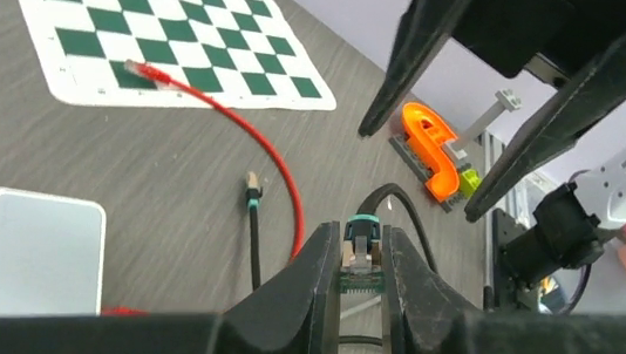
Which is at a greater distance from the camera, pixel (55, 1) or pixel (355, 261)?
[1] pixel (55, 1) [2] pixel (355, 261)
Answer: [1]
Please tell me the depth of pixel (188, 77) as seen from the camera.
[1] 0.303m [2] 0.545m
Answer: [2]
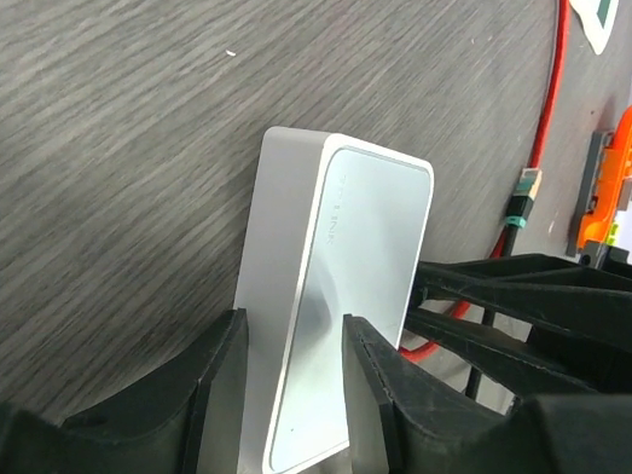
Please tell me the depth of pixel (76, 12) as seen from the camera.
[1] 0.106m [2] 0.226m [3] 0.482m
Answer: [1]
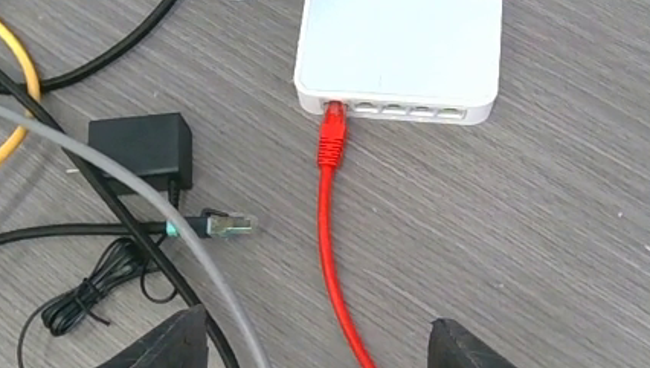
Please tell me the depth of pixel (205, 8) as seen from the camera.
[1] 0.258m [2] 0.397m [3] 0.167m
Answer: [2]
